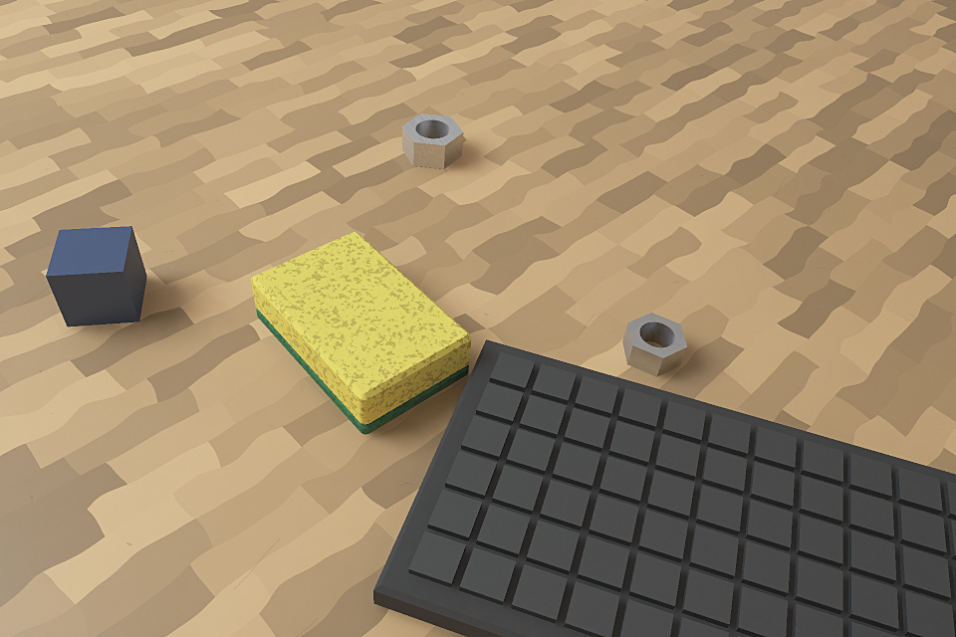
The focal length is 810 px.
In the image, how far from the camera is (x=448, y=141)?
1.558 feet

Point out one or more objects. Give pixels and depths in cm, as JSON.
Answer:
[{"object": "sponge", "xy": [361, 329], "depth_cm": 35.0}]

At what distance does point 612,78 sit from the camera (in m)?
0.577

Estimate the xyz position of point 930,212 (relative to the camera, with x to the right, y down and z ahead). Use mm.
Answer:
(274, -64, 487)

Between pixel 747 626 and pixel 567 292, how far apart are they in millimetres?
189

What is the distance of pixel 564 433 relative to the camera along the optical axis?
1.096 ft

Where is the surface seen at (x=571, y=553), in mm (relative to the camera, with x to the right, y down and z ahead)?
(34, 85, 292)

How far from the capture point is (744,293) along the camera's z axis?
1.392ft

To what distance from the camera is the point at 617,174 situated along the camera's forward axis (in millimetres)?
493

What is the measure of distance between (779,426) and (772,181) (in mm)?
210

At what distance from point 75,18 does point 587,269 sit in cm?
42.9

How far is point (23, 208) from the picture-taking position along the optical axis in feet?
1.418

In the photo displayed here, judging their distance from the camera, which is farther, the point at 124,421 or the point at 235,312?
the point at 235,312

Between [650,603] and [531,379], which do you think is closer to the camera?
[650,603]

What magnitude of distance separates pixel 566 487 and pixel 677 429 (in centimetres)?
5.8

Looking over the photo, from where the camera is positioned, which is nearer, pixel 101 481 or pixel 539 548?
pixel 539 548

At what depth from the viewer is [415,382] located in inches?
13.53

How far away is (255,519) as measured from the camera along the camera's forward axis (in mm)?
312
